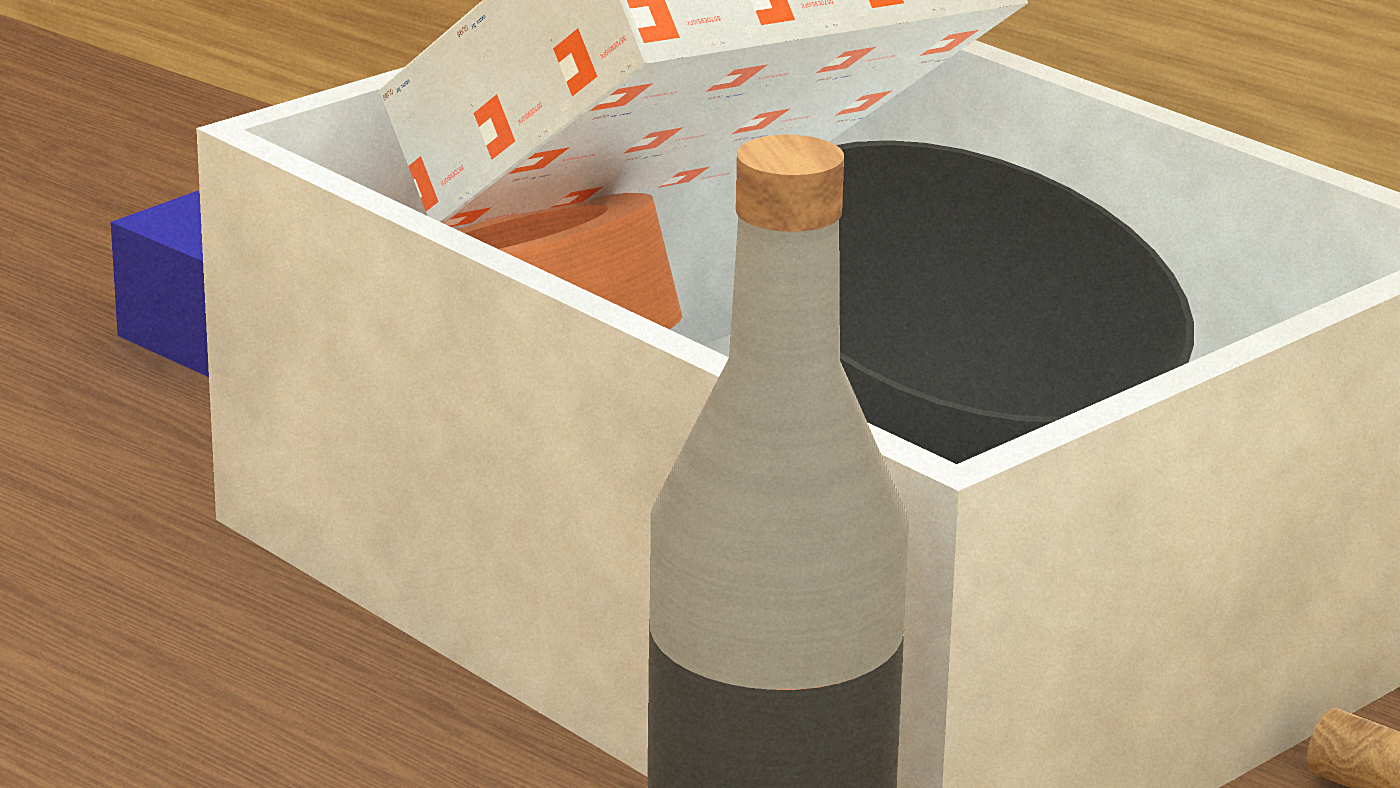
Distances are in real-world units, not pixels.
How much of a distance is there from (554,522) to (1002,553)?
200 mm

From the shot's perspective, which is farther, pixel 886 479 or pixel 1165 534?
pixel 1165 534

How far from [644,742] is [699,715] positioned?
0.222 m

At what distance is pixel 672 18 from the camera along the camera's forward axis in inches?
49.11

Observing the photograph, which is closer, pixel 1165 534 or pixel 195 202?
pixel 1165 534

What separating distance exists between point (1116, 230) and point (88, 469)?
45.7 centimetres

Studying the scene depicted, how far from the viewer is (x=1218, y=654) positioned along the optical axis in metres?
1.215

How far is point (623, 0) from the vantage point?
4.059 feet

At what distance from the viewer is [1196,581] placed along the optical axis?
119.0 cm

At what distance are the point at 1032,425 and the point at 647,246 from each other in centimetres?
23.8

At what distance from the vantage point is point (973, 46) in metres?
1.436

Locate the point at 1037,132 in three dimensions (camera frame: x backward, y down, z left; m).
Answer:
(-1.414, -0.106, -0.137)

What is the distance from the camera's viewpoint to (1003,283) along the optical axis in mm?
1280

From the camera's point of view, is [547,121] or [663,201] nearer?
[547,121]

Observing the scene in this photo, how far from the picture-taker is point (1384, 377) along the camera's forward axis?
123.0cm

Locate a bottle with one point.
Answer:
(779, 525)

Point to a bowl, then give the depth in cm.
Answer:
(991,298), 127.9 cm

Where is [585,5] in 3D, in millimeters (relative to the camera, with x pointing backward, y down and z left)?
(-1252, -139, 41)

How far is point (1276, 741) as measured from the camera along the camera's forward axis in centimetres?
126.2
